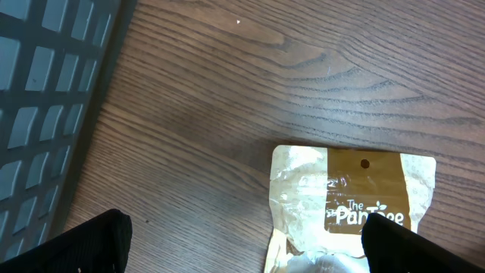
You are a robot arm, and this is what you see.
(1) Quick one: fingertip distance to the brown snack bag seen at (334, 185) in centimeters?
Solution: around 11.7 centimetres
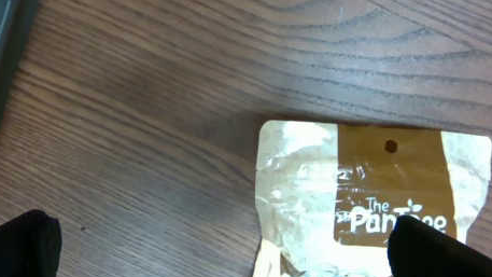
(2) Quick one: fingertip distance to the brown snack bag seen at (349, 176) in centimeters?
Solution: around 11.7 centimetres
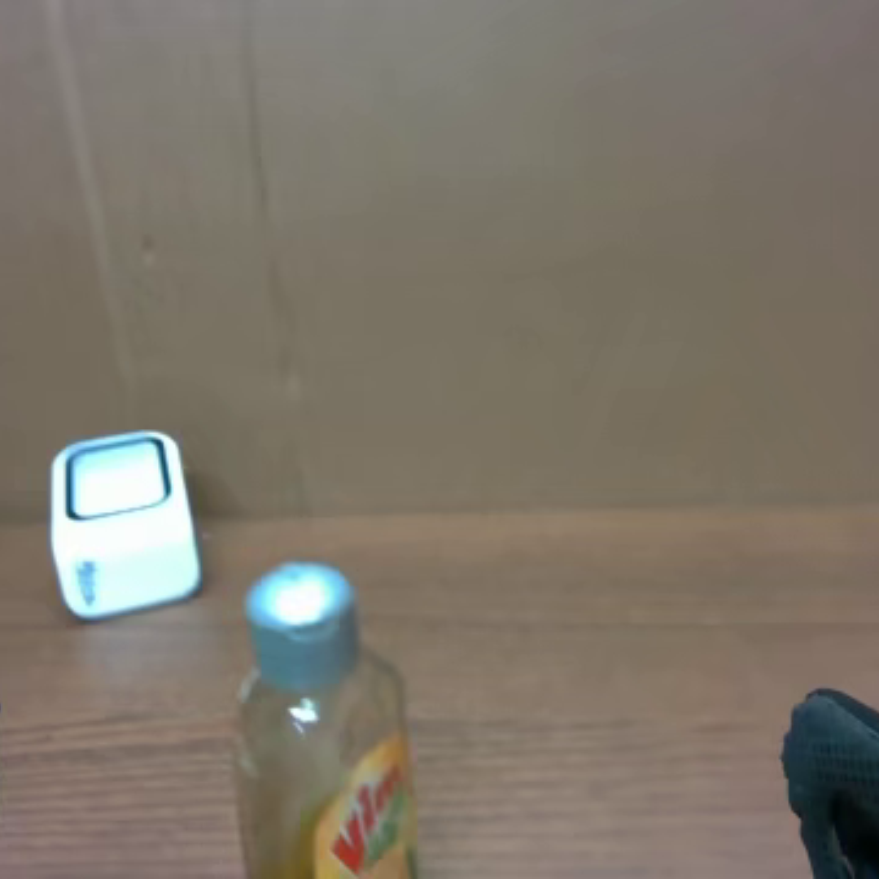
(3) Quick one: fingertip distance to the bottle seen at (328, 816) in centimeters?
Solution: around 15.9 centimetres
